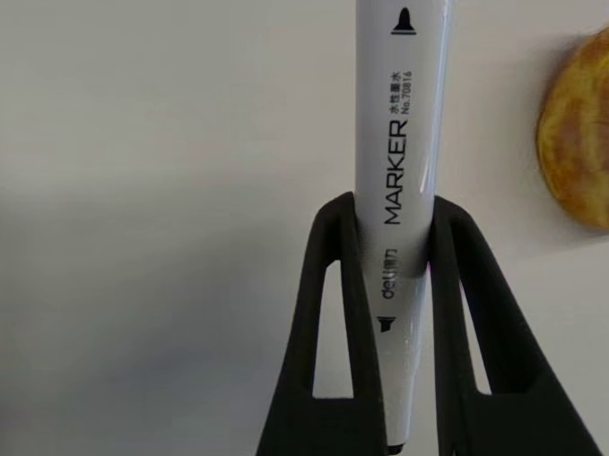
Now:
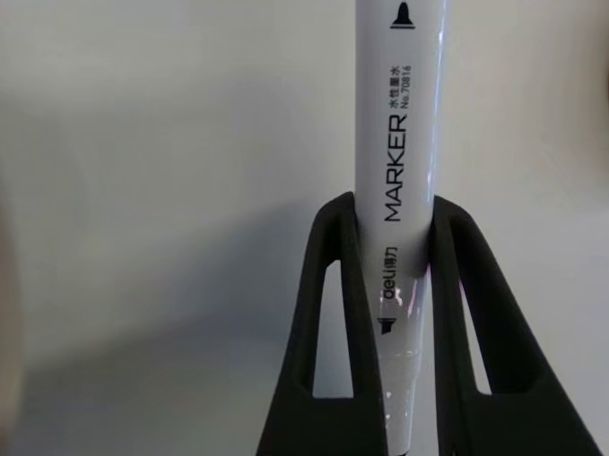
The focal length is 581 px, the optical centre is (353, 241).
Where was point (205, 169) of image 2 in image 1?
[157, 216]
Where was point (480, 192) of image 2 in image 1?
hidden
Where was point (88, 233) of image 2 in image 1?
[50, 270]
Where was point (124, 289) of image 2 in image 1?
[80, 320]
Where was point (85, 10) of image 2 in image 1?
[55, 84]
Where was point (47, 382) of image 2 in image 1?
[6, 402]
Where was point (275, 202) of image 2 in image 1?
[220, 245]
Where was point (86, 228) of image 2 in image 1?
[48, 265]
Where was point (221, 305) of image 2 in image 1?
[169, 336]
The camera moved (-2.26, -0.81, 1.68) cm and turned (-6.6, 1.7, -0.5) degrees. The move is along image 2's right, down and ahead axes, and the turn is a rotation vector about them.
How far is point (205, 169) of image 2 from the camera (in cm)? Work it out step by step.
Same point in image 1: (157, 216)
Lens distortion: small
With the camera's turn undone = (157, 216) rotated by (6.6, -1.7, 0.5) degrees = (136, 146)
Disparity in x = 136 − 205 = -69 px
Pixels from centre = 136 − 353 = -217 px
Depth = (focal length × move right − pixels from centre × move ahead) / disparity = (581 × (-2.26) − (-217) × 1.68) / (-69) = (-1313.06 − (-364.56)) / (-69) = -948.5 / (-69) = 13.7 cm
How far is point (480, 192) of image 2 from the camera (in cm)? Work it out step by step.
Same point in image 1: hidden, so can't triangulate
Estimated depth ≈ 17.0 cm
